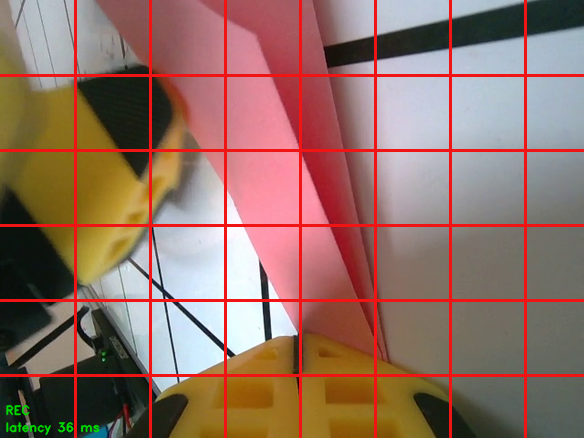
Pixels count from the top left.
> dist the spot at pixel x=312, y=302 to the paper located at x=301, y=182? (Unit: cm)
2.9 centimeters
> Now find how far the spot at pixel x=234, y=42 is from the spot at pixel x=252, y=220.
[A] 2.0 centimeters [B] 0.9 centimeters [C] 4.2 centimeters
[C]
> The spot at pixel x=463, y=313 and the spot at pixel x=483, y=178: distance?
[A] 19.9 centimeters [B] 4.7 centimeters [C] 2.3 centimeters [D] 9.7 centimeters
[C]
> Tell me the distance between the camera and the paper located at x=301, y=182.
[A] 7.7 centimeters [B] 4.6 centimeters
[A]
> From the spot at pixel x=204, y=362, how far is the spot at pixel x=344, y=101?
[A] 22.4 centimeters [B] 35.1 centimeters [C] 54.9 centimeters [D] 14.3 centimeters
[D]
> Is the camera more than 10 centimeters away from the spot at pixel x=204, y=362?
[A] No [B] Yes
[B]
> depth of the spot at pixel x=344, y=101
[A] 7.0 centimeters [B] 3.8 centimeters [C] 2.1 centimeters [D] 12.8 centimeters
[A]
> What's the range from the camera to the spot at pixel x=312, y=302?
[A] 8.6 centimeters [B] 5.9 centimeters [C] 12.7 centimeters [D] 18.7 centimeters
[A]
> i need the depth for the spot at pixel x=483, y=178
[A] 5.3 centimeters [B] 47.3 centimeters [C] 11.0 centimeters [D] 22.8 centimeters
[A]
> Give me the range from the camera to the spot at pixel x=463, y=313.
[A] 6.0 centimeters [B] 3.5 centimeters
[A]
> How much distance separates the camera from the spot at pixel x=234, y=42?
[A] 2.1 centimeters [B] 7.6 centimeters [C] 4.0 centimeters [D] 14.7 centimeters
[B]
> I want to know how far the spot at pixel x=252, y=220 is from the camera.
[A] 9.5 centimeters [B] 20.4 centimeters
[A]
